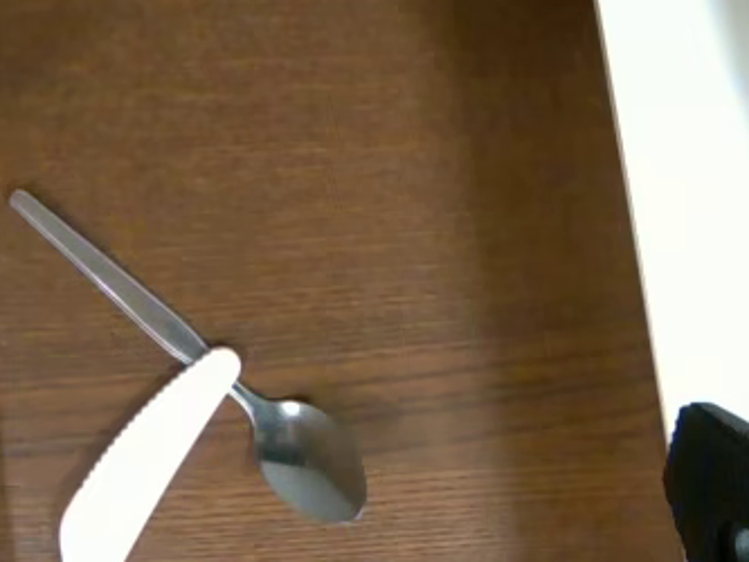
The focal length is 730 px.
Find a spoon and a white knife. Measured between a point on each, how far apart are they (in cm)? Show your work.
Spoon: pixel (309, 457), depth ~ 21.2 cm
White knife: pixel (113, 502), depth ~ 21.7 cm
Gap across the image ~ 6.0 cm
Depth gap = 21.7 - 21.2 = 0.5 cm
Straight-line distance = sqrt(gap across the image**2 + depth gap**2) = sqrt(6.0**2 + 0.5**2) = 6.0 cm
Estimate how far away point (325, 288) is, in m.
0.23
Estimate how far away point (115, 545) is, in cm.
21.6
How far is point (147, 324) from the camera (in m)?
0.23
